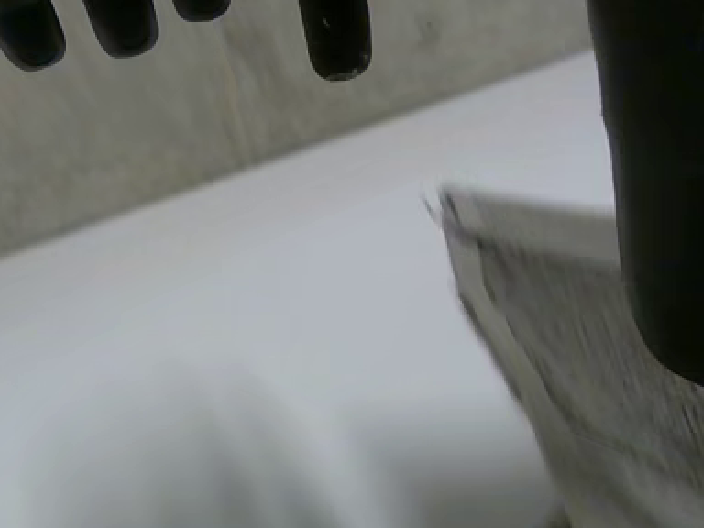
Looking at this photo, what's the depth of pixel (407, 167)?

58.2 centimeters

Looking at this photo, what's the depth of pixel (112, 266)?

52.5 centimeters

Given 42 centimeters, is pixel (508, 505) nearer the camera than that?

yep

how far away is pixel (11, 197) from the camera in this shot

57.4 centimeters

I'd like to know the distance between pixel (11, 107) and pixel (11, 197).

7.3 centimeters

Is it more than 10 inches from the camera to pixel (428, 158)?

yep

